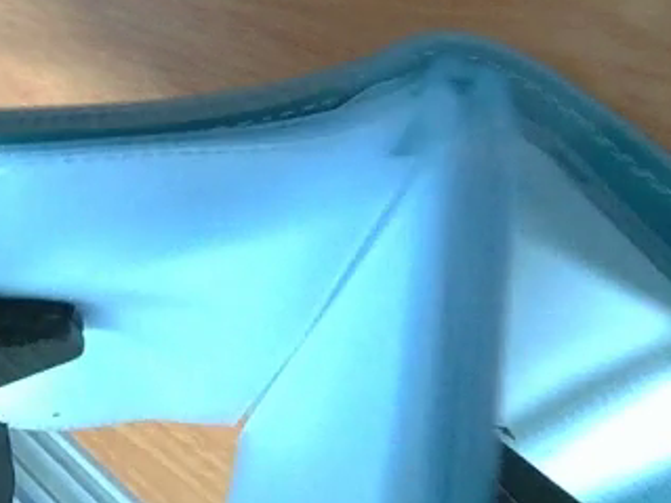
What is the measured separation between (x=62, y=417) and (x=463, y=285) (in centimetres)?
9.0

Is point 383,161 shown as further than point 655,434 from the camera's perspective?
No

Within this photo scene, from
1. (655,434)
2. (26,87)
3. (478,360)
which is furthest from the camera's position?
(26,87)

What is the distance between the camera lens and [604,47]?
0.351ft

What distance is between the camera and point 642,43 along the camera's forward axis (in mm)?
104

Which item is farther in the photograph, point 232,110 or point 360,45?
point 360,45

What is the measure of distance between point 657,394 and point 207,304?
0.204 feet

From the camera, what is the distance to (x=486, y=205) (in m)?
0.094

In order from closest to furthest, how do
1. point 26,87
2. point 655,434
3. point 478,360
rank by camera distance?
point 478,360 → point 655,434 → point 26,87

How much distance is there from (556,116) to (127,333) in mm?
70

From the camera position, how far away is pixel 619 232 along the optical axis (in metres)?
0.112

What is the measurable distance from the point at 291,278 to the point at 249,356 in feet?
0.079

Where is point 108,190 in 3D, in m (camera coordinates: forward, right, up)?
(0.095, -0.027, 0.007)

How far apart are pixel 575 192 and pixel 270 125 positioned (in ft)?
0.139

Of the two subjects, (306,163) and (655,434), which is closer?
(306,163)

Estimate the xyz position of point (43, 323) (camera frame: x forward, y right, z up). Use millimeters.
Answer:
(116, -42, -10)

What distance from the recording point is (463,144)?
3.77 inches

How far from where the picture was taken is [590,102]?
11.1 cm

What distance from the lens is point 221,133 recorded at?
0.093 m

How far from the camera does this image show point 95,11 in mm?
173

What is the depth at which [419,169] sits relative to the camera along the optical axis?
10.0 cm

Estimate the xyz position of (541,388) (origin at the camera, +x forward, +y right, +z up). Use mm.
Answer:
(123, 28, -19)
